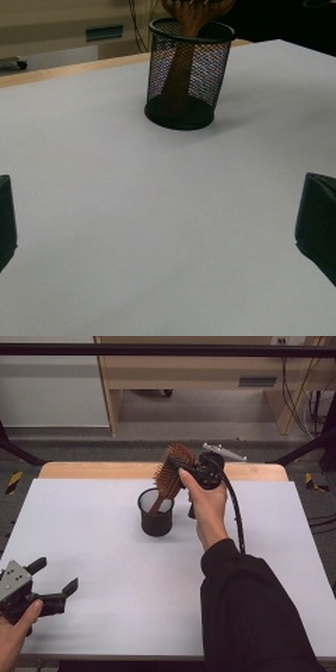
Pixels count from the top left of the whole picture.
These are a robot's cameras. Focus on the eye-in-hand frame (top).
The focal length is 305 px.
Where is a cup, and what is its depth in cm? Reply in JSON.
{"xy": [189, 73], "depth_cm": 30.1}
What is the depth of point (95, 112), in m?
0.363
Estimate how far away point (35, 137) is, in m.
0.314
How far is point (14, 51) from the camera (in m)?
1.395
